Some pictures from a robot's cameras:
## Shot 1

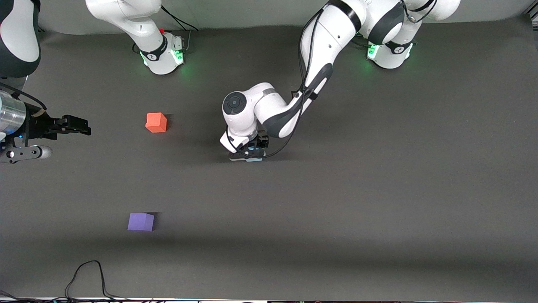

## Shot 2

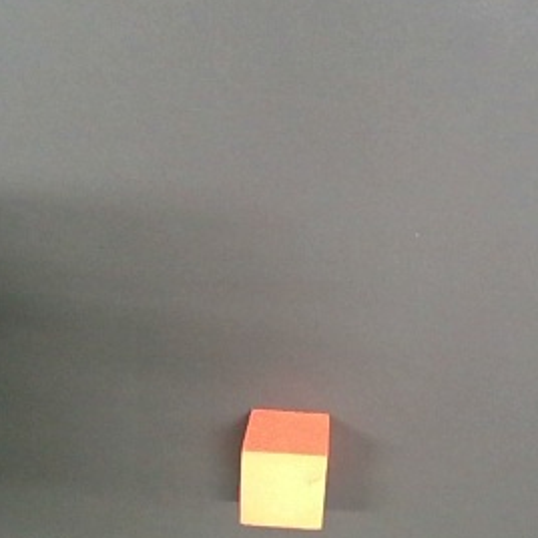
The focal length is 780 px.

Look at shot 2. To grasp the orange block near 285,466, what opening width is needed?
Looks like 6.2 cm.
